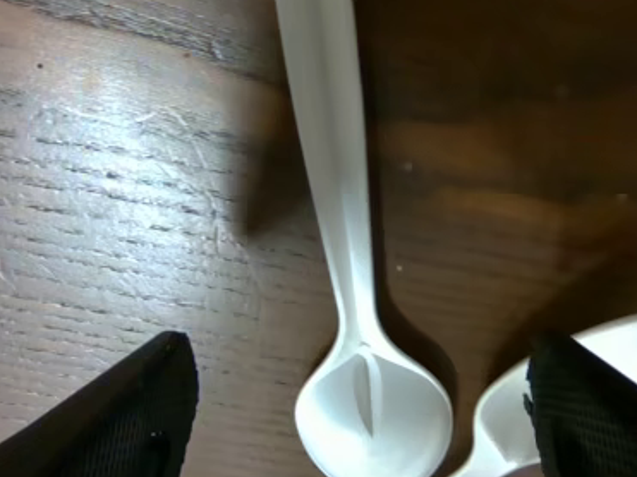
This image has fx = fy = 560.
How much higher or lower than the tool line is the white spoon at pixel (375, 410), as seen by the wrist camera? Say it as you would aloud. -> down: three centimetres
I'd like the distance from the camera to the white spoon at pixel (375, 410). Say it as you would aloud. -> thirteen centimetres
